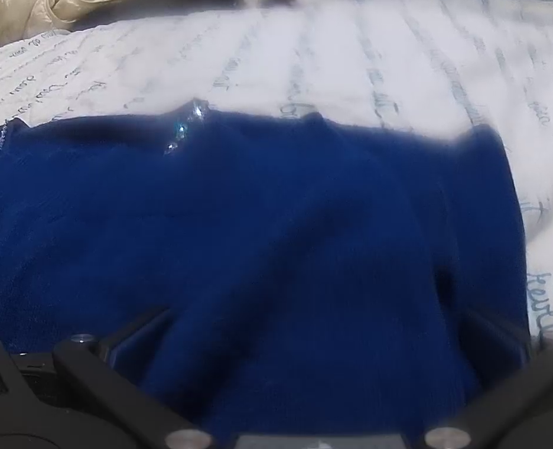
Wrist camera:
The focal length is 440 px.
Prompt: Could you tell me how far apart point column 10, row 91 and point column 122, row 396 really are? I need it in m. Reply in plain English.
Response: It comes to 0.48m.

Prompt: Distance from camera to point column 139, row 175: does it exceed 0.3m? Reply YES or NO.
Response: NO.

Prompt: Is point column 78, row 57 farther from the camera than point column 238, row 205, or is it the other way around? Reply in plain English.
Response: It would be point column 78, row 57.

Prompt: What's the 3D distance point column 160, row 73 to point column 139, row 175? I need it in m. Reply in plain English.
Response: It comes to 0.21m.

Prompt: Out of point column 10, row 91 and point column 122, row 396, which one is the farther away? Reply in plain English.
Response: Point column 10, row 91.

